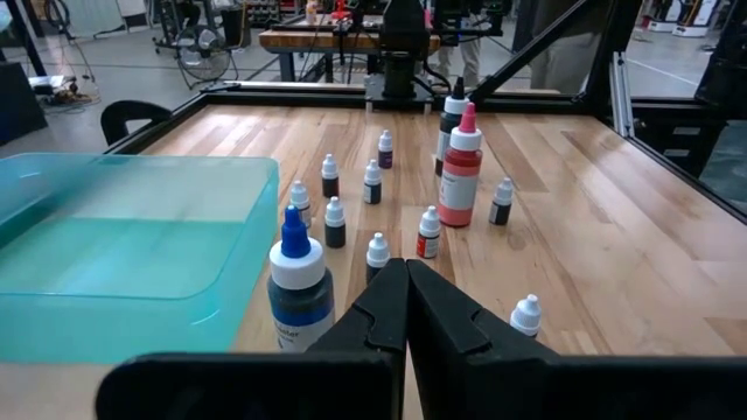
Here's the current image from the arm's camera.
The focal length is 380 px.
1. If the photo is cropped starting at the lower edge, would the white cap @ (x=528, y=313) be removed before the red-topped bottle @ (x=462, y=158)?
Yes
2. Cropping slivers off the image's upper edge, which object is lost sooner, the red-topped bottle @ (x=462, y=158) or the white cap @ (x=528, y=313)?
The red-topped bottle
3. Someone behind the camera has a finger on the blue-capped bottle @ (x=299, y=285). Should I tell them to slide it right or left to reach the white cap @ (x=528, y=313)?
Right
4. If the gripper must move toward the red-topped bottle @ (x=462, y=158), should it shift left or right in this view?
Right
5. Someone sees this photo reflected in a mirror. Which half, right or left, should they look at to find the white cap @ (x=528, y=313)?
Left
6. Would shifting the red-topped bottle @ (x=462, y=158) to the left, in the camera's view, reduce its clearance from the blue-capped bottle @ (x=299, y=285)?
Yes
